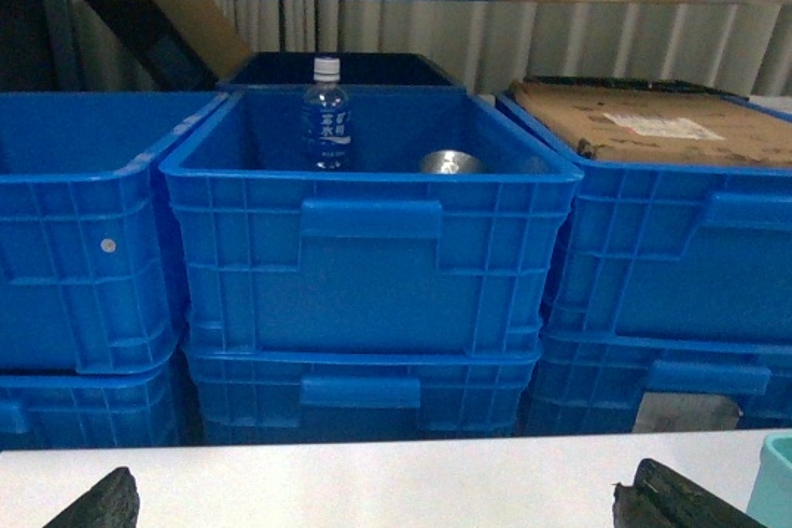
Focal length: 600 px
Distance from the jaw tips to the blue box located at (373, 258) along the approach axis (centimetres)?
35.6 centimetres
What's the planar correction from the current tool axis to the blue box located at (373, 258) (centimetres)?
right by 2.5 centimetres; down by 11.1 centimetres
